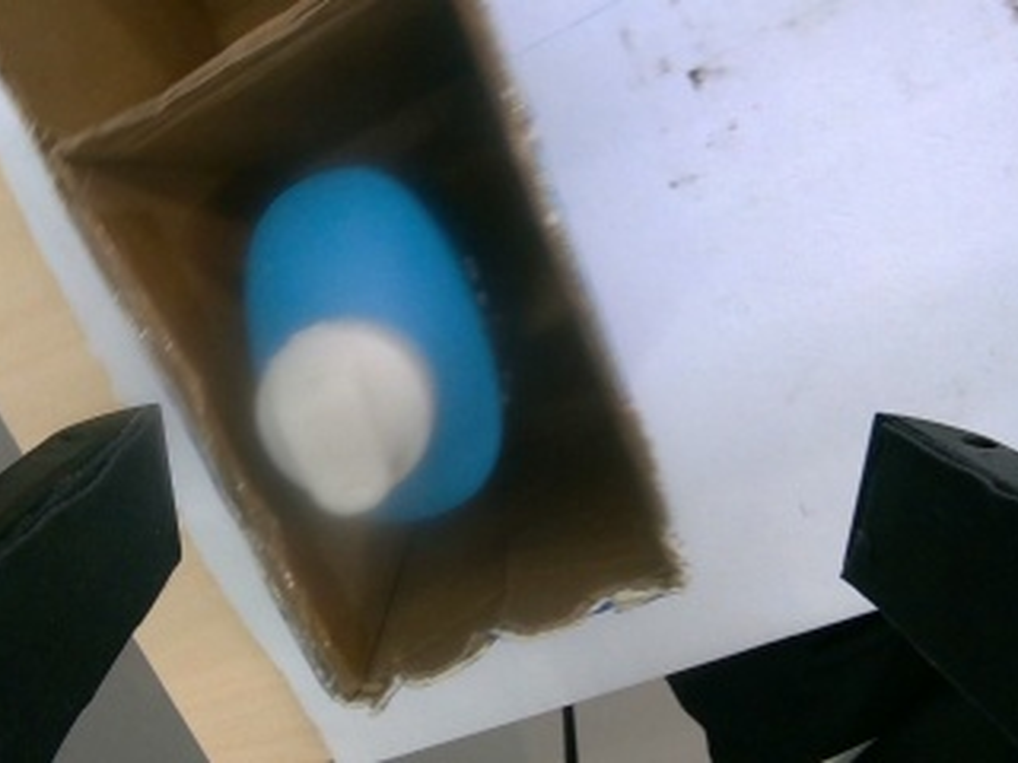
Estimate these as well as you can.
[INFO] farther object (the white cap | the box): the box
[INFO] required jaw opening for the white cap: 3 centimetres
